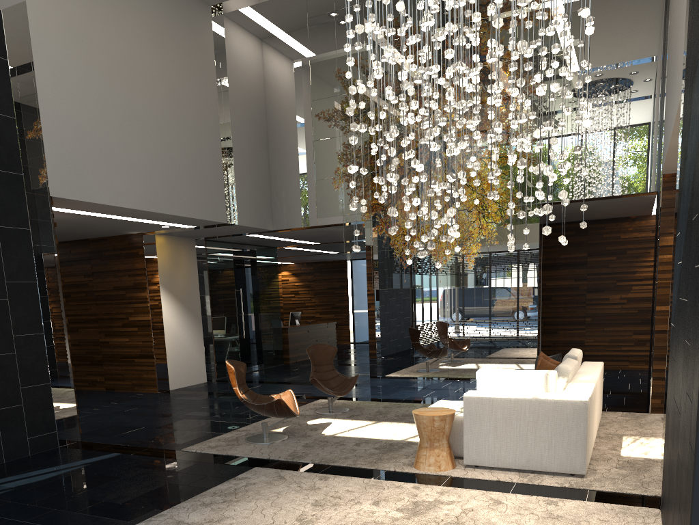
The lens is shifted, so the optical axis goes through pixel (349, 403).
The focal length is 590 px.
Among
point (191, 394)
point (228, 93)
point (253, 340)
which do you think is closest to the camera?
point (228, 93)

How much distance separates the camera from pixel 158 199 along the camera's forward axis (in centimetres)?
803

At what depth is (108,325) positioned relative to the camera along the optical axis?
428 inches

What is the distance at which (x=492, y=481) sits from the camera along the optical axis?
4921mm

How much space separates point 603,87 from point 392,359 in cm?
491

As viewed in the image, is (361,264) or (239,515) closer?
(239,515)

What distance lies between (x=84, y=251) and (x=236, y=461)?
705cm

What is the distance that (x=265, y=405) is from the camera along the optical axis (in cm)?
631

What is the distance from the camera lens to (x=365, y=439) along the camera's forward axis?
6.53 metres

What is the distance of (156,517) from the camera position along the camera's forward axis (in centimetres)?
437

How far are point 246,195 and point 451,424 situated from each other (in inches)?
253

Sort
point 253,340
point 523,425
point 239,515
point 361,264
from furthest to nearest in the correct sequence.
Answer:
point 361,264, point 253,340, point 523,425, point 239,515

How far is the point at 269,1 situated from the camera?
28.8 feet

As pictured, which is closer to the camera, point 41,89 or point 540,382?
point 540,382

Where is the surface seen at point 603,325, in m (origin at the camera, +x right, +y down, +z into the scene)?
(4.85, -1.49, 11.22)

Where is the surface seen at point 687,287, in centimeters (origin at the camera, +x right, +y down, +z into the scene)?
(162, -56, 282)

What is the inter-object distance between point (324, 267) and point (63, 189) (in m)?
13.7

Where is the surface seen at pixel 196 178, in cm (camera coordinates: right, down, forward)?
(-226, -333, 871)

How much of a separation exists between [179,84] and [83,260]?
4.03 meters

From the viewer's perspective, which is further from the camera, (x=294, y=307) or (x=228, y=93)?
(x=294, y=307)

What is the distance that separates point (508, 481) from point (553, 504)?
60 cm

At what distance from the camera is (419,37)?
322 centimetres

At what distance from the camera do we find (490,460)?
5179 millimetres
